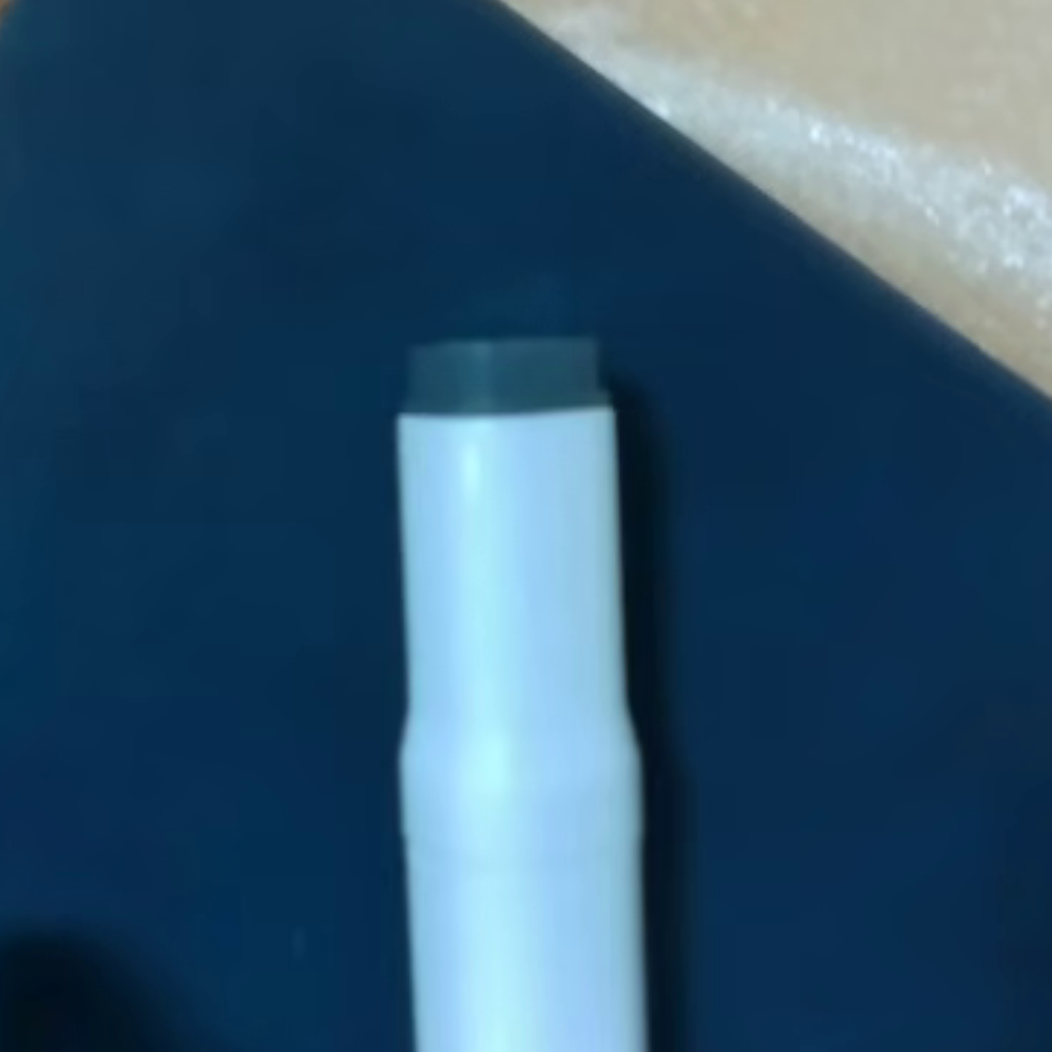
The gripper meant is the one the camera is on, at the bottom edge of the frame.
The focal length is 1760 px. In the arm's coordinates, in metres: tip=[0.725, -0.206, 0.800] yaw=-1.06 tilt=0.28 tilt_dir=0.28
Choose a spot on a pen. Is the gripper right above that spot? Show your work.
Pen: pixel (512, 832)
Going straight down, the gripper lands at: (444, 965)
Error right in the picture ≈ 0.006 m
Error up in the picture ≈ 0.010 m
Picture right, in the arm's axes = (cos(yaw), sin(yaw)) = (cos(-1.06), sin(-1.06)) = (0.489, -0.872)
Picture up, in the arm's axes = (-sin(yaw), cos(yaw)) = (0.872, 0.489)
Move = error right × picture right + error up × picture up = 0.006 × (0.489, -0.872) + 0.010 × (0.872, 0.489) = (0.012, 0.000) m
Goal = tip + move = (0.725, -0.206) + (0.012, 0.000) = (0.737, -0.206) m
Distance to move = √(0.012² + 0.000²) = 0.012 m
Lined up (within 0.02 m)? 0.012 < 0.02, so yes
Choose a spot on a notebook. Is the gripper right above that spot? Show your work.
Notebook: pixel (82, 629)
Going straight down, the gripper lands at: (444, 965)
Error right in the picture ≈ -0.029 m
Error up in the picture ≈ 0.024 m
Picture right, in the arm's axes = (cos(yaw), sin(yaw)) = (cos(-1.06), sin(-1.06)) = (0.489, -0.872)
Picture up, in the arm's axes = (-sin(yaw), cos(yaw)) = (0.872, 0.489)
Move = error right × picture right + error up × picture up = -0.029 × (0.489, -0.872) + 0.024 × (0.872, 0.489) = (0.007, 0.037) m
Goal = tip + move = (0.725, -0.206) + (0.007, 0.037) = (0.732, -0.169) m
Distance to move = √(0.007² + 0.037²) = 0.038 m
Lined up (within 0.02 m)? 0.038 ≥ 0.02, so no
